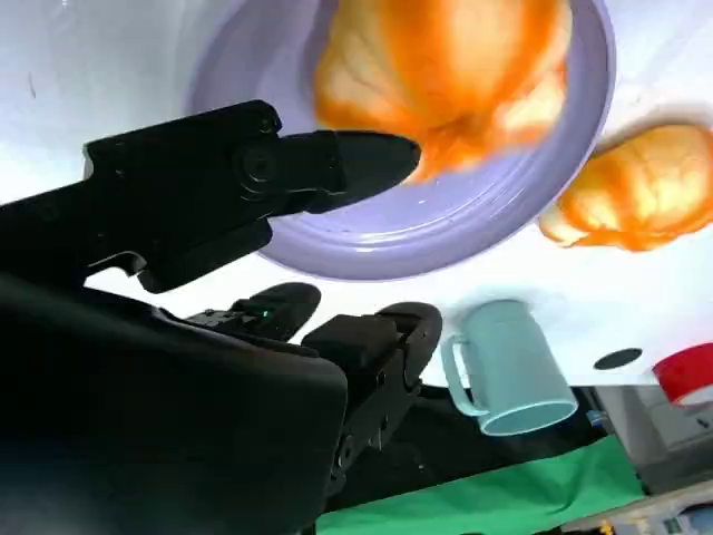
Estimate depth: pixel (653, 65).
A) 29 mm
B) 110 mm
C) 56 mm
D) 214 mm
D
Can you tell if pixel (480, 96) is more than 100 mm away from the camera?
A) Yes
B) No
A
Could you estimate how far pixel (137, 56) is from the camera?
A) 173 mm
B) 311 mm
A
what depth is pixel (536, 344) at
A) 352 mm
B) 674 mm
A
